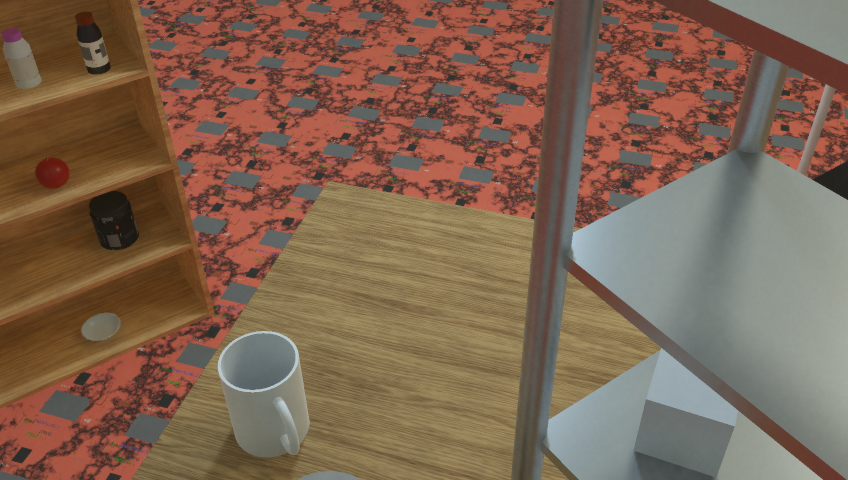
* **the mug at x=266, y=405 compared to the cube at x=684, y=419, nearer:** cube
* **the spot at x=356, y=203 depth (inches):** 49
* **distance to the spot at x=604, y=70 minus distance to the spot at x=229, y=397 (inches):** 79
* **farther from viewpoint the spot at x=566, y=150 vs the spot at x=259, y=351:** spot at x=259, y=351
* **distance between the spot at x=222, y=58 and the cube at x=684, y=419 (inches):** 107
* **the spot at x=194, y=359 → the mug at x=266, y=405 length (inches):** 45
